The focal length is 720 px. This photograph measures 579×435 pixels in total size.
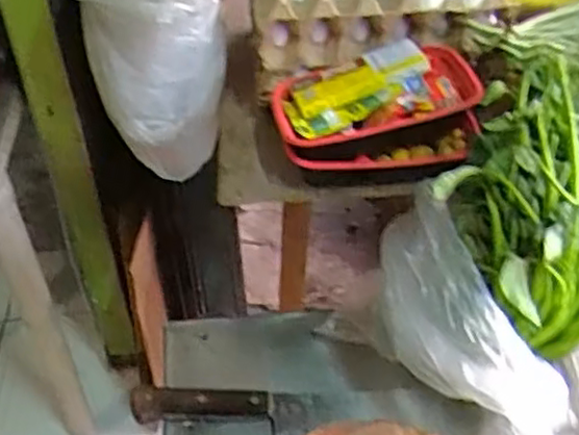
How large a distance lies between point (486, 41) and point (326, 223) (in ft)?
3.645

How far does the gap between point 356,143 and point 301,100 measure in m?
0.077

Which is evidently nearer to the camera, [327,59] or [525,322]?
[525,322]

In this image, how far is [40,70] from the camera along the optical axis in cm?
106.7

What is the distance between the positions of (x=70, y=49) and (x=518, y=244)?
676mm

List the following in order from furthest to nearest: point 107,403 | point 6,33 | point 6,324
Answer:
1. point 6,324
2. point 107,403
3. point 6,33

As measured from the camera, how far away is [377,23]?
82.8cm

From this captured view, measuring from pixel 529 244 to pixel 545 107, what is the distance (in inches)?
4.81

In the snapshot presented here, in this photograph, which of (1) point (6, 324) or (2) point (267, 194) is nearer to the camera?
(2) point (267, 194)

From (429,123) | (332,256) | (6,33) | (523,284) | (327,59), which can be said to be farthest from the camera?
(332,256)

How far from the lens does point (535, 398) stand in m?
0.598

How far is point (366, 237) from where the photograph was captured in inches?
75.52

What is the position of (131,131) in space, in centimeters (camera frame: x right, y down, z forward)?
(-20.4, -11.1, 92.0)

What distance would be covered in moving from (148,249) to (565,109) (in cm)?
75.8

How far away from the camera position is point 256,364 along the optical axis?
78.2 cm

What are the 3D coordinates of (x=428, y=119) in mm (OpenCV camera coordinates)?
(143, -101, 743)

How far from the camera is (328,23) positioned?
0.811 meters

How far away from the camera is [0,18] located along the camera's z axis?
1067 millimetres

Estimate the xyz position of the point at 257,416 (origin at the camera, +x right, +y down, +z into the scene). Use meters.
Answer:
(-0.032, 0.200, 0.713)

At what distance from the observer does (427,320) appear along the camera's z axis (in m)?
0.632

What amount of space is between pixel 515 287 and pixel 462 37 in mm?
375

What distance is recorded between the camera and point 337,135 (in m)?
0.749

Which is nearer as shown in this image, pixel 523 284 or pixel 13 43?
pixel 523 284
